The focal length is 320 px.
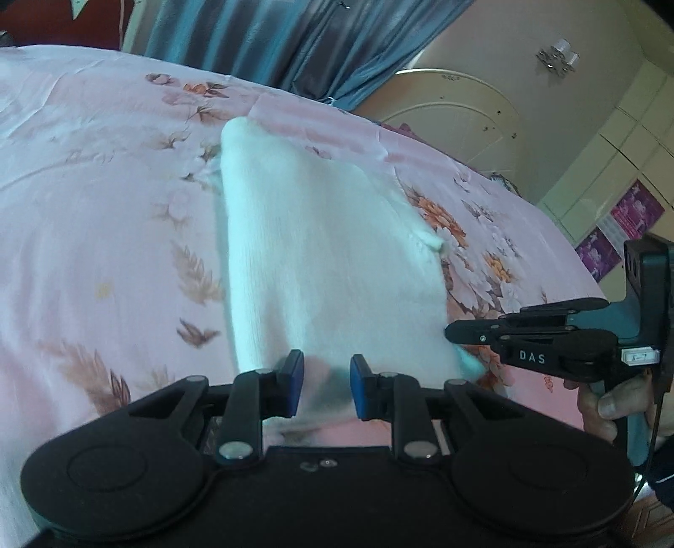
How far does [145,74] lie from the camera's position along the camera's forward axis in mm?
304

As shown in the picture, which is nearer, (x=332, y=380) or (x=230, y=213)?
(x=332, y=380)

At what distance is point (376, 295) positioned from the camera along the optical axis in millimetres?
214

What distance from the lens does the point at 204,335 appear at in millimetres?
161

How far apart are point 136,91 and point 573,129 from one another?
9.596 ft

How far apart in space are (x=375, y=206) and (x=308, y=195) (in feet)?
0.239

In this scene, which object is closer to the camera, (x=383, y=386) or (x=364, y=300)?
(x=383, y=386)

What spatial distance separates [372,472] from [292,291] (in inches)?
5.20

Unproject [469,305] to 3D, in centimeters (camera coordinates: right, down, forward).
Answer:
(15.1, 2.1, 31.8)

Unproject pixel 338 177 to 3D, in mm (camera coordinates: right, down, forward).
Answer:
(8, -102, 283)

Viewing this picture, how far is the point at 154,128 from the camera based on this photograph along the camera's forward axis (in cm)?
25.9

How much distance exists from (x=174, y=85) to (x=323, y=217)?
31.1cm

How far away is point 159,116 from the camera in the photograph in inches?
10.82

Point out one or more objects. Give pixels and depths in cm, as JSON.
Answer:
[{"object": "white knitted garment", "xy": [319, 261], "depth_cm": 20.1}, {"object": "pink floral bedsheet", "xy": [105, 202], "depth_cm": 17.8}]

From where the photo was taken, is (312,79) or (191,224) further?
(312,79)

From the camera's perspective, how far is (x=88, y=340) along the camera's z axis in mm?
123

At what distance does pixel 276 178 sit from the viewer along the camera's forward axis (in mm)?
226

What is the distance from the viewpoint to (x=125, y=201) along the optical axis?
18.9 centimetres
